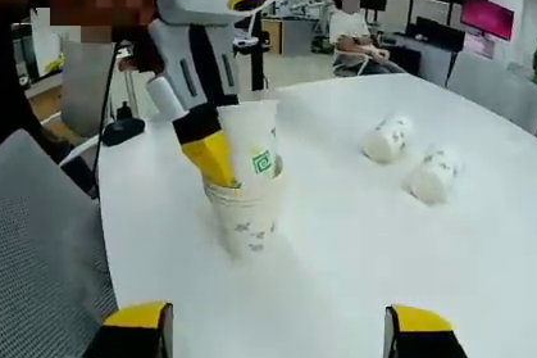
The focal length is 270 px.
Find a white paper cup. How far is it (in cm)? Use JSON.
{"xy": [247, 209], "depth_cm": 22.7}
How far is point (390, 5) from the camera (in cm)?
434.0
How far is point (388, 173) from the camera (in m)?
0.409
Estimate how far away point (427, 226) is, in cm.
31.3
